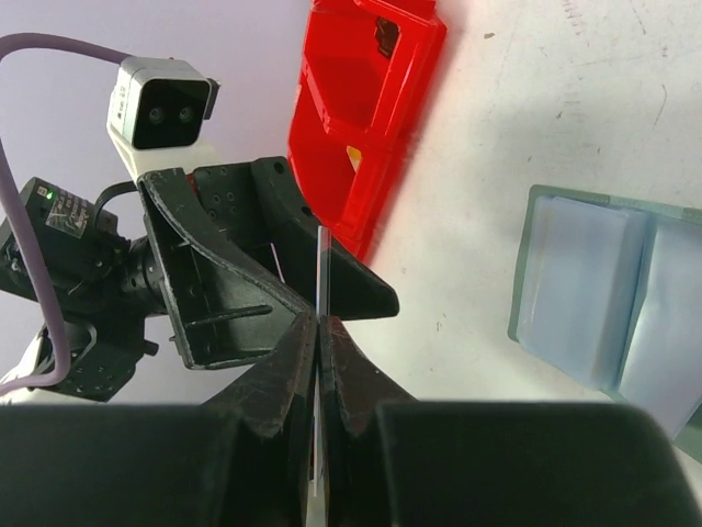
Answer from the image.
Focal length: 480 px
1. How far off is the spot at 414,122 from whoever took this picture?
About 18.0 inches.
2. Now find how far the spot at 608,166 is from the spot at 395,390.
About 9.0 inches.
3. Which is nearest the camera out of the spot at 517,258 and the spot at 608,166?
The spot at 608,166.
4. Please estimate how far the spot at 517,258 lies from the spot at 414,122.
About 7.5 inches.
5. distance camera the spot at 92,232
About 10.9 inches.
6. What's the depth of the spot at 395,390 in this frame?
About 3.3 inches.
